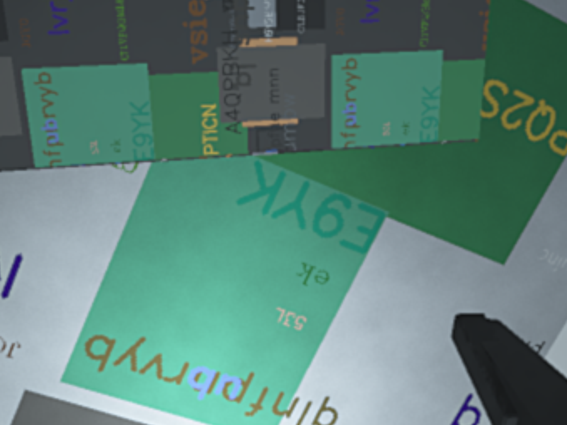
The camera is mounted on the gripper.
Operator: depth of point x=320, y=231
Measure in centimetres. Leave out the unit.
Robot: 24.3
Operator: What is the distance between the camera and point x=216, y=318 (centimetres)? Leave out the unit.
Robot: 24.7
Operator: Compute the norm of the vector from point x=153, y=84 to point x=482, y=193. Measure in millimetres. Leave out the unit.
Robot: 151
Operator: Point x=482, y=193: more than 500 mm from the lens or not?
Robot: No
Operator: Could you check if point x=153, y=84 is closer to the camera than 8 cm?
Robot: No
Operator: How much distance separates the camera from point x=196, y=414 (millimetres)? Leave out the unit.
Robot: 260
